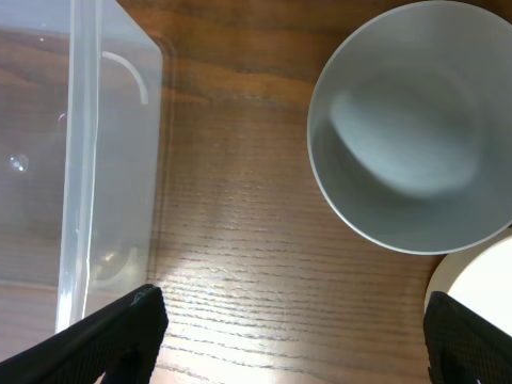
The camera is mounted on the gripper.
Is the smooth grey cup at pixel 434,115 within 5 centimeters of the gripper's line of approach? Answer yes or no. No.
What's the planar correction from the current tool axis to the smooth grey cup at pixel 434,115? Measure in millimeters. right: 87, up: 26
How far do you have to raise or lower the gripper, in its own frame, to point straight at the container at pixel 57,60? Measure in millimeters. up: 57
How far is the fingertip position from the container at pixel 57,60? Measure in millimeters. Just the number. 215
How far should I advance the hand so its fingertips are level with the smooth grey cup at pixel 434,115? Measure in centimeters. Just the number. 13.8
